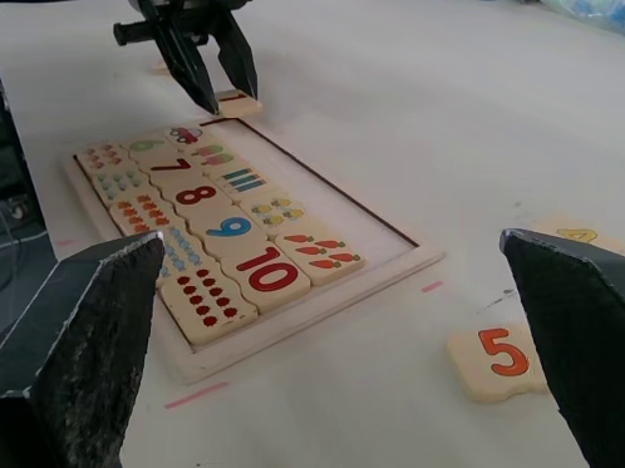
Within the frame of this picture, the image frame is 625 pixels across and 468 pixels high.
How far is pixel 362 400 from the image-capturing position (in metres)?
0.17

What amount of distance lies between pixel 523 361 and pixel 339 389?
2.64 inches

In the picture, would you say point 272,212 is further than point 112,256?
Yes

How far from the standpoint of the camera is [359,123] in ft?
1.14

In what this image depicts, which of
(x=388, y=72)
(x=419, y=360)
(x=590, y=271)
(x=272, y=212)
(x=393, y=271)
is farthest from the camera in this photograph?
(x=388, y=72)

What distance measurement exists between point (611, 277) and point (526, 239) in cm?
1.9

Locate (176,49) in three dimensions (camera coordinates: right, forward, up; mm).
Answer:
(-89, 310, 120)

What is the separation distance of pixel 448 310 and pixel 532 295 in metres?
0.11

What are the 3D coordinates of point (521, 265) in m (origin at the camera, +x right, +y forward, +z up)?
(0.039, 0.094, -0.006)

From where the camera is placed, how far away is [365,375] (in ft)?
0.57

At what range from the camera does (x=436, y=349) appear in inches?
7.26

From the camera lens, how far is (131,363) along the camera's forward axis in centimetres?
8.1

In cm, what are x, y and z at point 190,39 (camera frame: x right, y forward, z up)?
(-8.2, 31.7, 13.0)

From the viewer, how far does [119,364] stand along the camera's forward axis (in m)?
0.08

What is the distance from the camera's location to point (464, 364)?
177 millimetres

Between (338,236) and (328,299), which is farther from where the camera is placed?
(338,236)

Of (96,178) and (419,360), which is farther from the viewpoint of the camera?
(96,178)

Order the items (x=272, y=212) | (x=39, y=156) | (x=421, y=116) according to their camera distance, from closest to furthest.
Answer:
(x=272, y=212) → (x=39, y=156) → (x=421, y=116)

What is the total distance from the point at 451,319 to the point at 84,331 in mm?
158

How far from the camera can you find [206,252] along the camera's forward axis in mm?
220

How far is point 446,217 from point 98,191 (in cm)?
18.5

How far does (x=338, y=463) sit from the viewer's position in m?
0.15

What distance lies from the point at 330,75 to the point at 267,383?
12.60 inches
